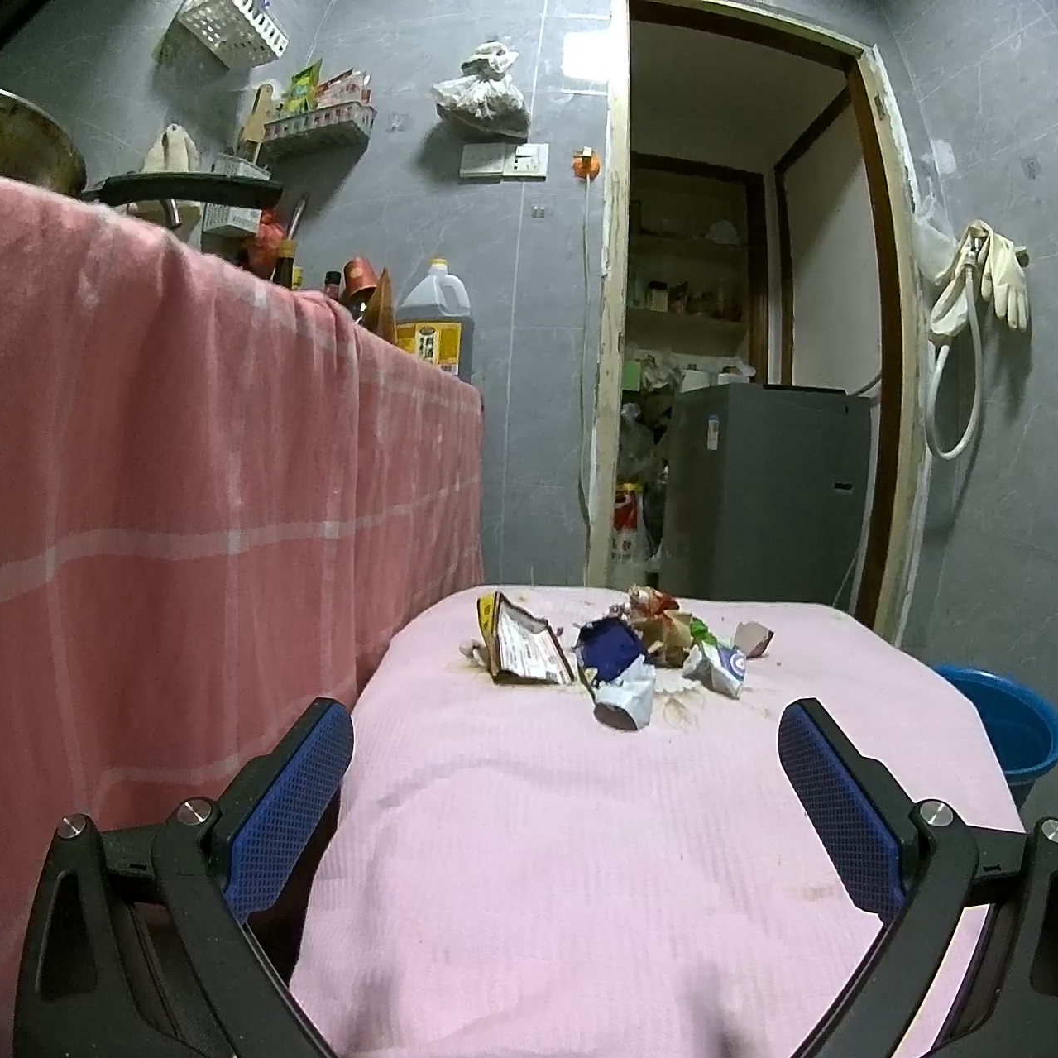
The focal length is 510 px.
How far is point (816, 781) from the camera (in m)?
0.087
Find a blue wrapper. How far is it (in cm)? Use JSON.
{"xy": [608, 648], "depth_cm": 34.7}
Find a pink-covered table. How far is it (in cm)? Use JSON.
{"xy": [598, 869], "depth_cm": 18.3}
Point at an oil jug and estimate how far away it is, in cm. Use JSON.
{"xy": [434, 319], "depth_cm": 77.9}
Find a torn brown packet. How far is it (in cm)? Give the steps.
Position in the image: (525, 650)
Endpoints: (494, 591), (536, 682)
Size in pixels = √((536 - 494)² + (682 - 591)²) = 100 px
Physical size ≈ 7.0 cm
Distance from the camera = focal length · physical size / size in pixels = 510 · 7.0 / 100 = 35.7 cm
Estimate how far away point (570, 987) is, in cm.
12.7
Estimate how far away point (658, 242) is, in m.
1.966
